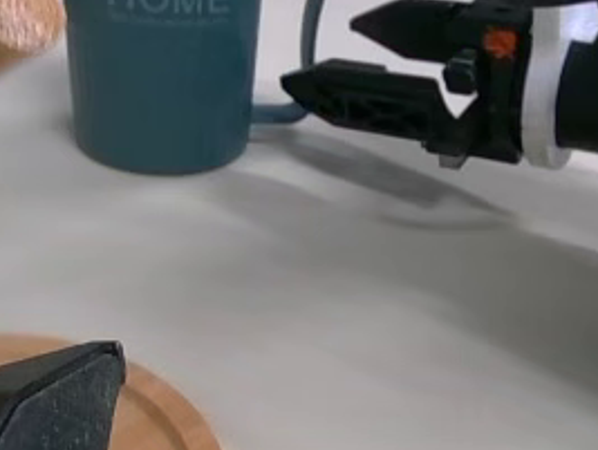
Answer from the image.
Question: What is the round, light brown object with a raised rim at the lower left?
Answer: A wooden plate or board

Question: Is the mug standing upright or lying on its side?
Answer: The mug is standing upright.

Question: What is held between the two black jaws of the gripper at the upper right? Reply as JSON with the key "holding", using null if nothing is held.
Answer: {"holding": null}

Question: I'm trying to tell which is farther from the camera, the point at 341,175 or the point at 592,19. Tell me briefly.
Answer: The more distant is the point at 341,175.

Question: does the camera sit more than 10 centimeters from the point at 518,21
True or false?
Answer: true

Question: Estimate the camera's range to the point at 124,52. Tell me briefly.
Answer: I'd say 34.5 centimeters.

